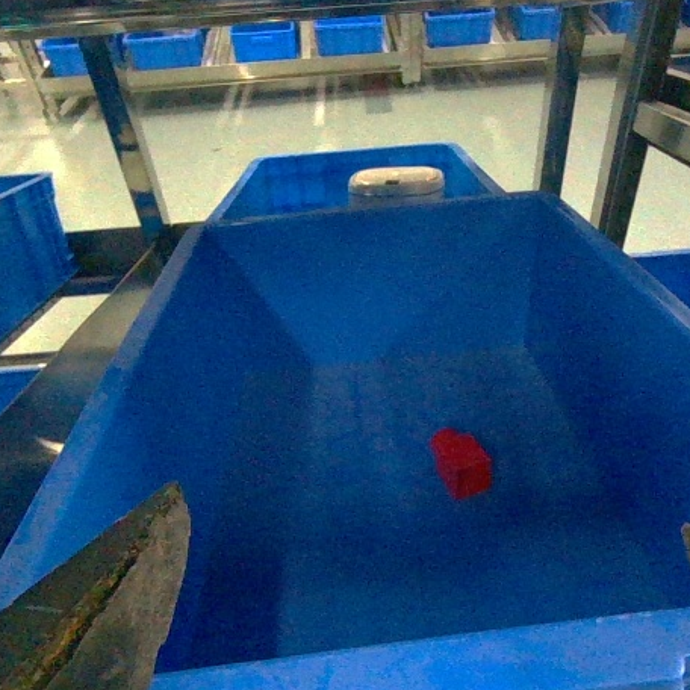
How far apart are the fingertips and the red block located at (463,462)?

38.3 centimetres

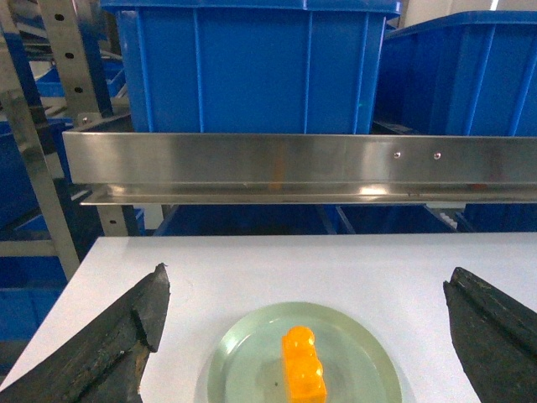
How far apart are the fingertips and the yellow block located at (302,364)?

23.1 centimetres

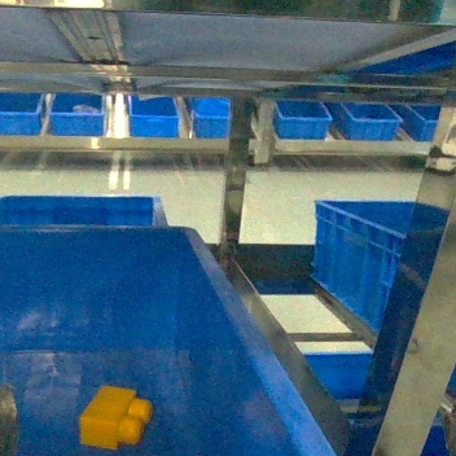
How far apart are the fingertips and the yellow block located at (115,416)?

42.3 centimetres

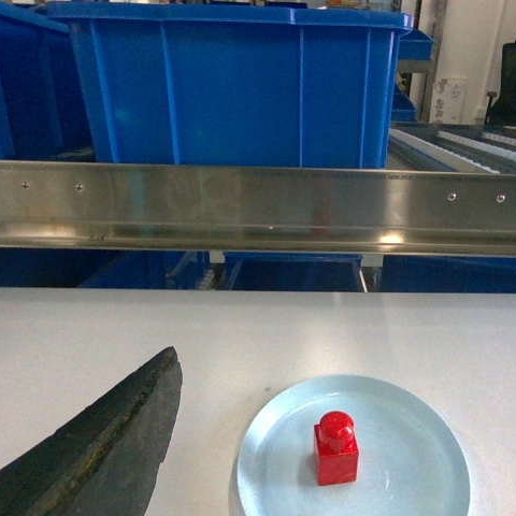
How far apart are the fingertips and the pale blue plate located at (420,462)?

30.1 centimetres

